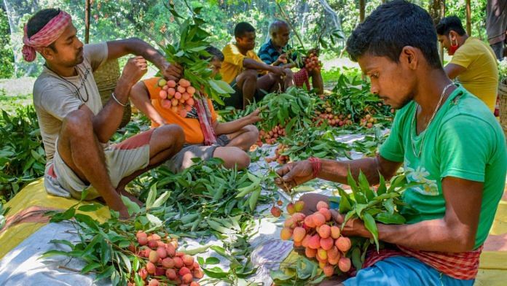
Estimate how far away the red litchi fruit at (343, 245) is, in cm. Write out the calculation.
Edges: (334, 244), (351, 244)
Physical span: about 5.0 cm
Span in the image = 351 - 334 = 17 px
Focal length: about 480 px
Distance from the camera = focal length * physical span / span in the image = 480 * 5.0 / 17 = 141.2 cm
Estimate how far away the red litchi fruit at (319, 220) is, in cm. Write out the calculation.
Edges: (315, 212), (322, 225)
Physical span: about 4.5 cm
Span in the image = sqrt((322 - 315)^2 + (225 - 212)^2) = 15 px
Distance from the camera = focal length * physical span / span in the image = 480 * 4.5 / 15 = 144.0 cm
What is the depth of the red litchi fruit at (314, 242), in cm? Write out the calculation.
Edges: (315, 234), (315, 249)
Physical span: about 4.7 cm
Span in the image = 249 - 234 = 15 px
Distance from the camera = focal length * physical span / span in the image = 480 * 4.7 / 15 = 150.4 cm
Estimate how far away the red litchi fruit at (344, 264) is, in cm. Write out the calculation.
Edges: (344, 256), (344, 272)
Physical span: about 4.8 cm
Span in the image = 272 - 256 = 16 px
Distance from the camera = focal length * physical span / span in the image = 480 * 4.8 / 16 = 144.0 cm
